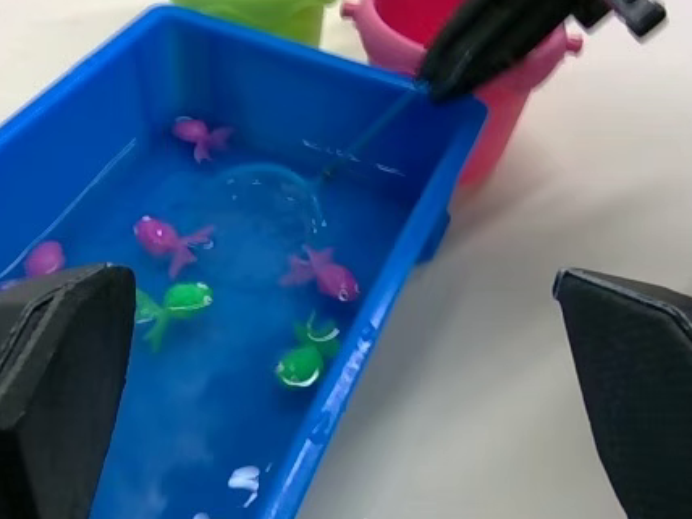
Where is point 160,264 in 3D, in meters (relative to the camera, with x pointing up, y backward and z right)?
(-0.002, -0.322, -0.094)

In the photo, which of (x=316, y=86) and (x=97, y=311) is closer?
(x=97, y=311)

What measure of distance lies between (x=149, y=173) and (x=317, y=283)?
0.402ft

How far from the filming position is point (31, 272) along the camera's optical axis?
0.30m

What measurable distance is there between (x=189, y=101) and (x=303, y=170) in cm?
8.0

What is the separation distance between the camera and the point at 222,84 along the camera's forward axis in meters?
0.38

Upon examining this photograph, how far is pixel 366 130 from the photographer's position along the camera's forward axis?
14.05 inches

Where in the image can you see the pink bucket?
[447, 10]

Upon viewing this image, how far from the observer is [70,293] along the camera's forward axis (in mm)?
73

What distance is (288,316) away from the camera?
311mm

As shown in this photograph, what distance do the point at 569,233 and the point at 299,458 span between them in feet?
0.87

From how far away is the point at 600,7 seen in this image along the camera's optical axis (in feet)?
0.92

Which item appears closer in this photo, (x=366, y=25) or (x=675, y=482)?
(x=675, y=482)

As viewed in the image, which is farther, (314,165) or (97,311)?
(314,165)

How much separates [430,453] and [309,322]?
8.3 centimetres

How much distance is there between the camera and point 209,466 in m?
0.26

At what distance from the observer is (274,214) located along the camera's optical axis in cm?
35.6

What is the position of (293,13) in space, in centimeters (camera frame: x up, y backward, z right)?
(14.2, -37.7, -3.1)
